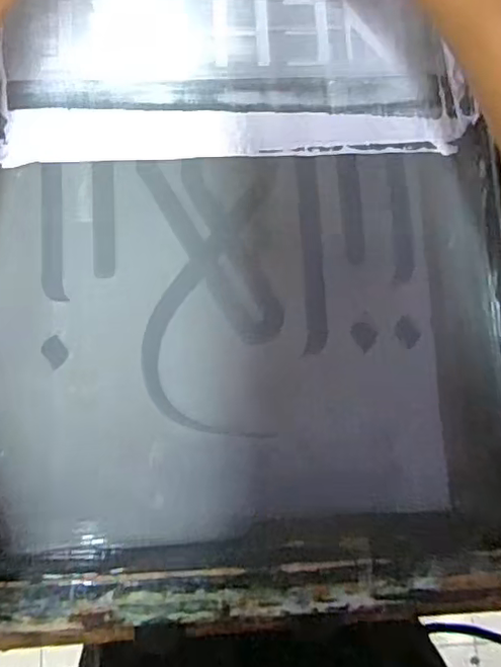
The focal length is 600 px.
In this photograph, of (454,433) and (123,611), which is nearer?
(123,611)

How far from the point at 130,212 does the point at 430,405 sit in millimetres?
263

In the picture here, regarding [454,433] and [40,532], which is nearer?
[40,532]

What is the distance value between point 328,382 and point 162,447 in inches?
5.03

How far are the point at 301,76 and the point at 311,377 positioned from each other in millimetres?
230

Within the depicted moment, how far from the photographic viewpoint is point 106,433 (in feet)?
1.44

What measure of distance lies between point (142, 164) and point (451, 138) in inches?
9.60

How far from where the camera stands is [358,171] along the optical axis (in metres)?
0.46

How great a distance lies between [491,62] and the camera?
29.9cm

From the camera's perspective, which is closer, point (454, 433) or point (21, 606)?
point (21, 606)

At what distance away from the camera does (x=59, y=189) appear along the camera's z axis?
0.42 metres

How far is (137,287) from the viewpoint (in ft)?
1.44

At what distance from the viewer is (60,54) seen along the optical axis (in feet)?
1.36

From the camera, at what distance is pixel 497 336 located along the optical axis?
474 mm

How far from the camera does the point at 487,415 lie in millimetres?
475

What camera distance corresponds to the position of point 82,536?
432mm

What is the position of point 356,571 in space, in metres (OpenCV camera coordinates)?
(0.065, 0.142, 0.433)

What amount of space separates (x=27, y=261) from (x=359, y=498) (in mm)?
284

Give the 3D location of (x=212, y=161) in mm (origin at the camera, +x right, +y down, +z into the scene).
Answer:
(-29, -134, 437)

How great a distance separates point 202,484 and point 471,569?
0.590 feet

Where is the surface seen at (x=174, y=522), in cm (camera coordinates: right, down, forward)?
(-5.4, 12.1, 44.3)
